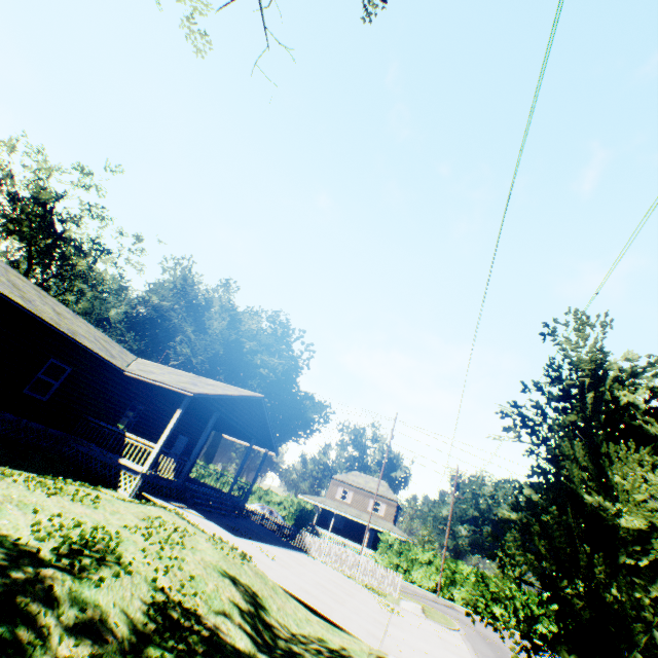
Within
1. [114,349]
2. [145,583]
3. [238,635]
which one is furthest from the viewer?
[114,349]

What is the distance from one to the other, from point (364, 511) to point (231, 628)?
153ft

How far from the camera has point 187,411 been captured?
69.2 feet

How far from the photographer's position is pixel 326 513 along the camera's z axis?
48.5 meters

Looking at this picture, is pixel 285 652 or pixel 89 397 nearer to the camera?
pixel 285 652

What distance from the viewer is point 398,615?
49.9 ft

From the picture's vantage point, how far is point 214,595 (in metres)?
6.90

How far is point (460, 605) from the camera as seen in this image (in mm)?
31828

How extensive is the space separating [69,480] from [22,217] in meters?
38.7

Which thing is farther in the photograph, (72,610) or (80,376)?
(80,376)

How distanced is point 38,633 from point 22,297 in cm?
1295

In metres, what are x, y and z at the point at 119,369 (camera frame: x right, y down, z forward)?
(-9.96, 1.93, 15.66)

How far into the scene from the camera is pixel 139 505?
34.2ft

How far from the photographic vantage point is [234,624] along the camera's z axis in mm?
6477

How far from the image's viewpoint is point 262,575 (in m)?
10.3

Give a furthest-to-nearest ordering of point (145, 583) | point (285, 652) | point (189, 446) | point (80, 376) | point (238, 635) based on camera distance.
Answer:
point (189, 446) → point (80, 376) → point (285, 652) → point (238, 635) → point (145, 583)

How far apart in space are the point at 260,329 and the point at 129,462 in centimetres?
5255

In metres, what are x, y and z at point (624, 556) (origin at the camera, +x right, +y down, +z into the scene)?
(3.19, 2.46, 3.55)

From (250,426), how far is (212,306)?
5423 centimetres

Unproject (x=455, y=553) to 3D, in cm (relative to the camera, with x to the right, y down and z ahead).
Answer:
(2955, 5228, 7656)

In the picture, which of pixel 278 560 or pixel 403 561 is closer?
pixel 278 560

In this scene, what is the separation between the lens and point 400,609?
17.0m

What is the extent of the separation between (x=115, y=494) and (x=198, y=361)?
52.4 meters
